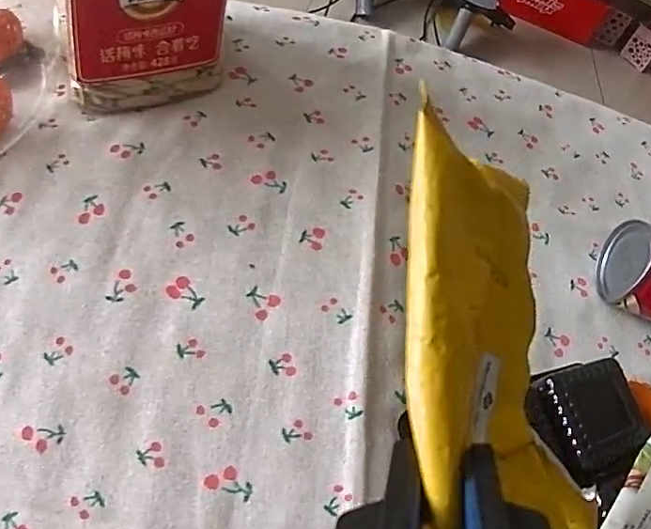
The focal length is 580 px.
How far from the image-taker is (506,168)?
1.134 ft

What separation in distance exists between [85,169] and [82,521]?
170 millimetres

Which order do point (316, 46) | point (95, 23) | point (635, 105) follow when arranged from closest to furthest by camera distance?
point (95, 23)
point (316, 46)
point (635, 105)

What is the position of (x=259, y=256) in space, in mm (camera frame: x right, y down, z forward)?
(-31, -4, 270)

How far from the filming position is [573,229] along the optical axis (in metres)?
0.330

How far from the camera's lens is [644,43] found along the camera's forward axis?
3.568 ft

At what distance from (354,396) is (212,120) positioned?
171mm

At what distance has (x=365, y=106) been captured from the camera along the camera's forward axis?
13.37 inches

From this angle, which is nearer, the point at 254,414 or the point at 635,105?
the point at 254,414

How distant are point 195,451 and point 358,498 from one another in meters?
0.067

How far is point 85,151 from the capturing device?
285 mm

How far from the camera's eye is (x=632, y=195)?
0.362 meters

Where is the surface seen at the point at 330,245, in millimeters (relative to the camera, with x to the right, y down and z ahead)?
(2, -9, 280)

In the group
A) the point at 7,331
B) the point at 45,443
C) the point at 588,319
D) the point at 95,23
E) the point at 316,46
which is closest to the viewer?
the point at 45,443

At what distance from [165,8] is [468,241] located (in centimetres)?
22.2

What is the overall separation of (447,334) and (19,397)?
191mm

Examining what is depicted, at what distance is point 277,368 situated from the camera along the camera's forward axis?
24.2 centimetres

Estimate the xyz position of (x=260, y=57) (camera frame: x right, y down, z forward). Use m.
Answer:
(-0.044, -0.129, 0.348)

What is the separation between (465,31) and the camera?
936mm

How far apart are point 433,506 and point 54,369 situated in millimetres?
185

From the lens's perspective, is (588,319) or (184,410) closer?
(184,410)

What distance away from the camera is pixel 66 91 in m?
0.307

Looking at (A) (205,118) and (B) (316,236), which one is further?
(A) (205,118)
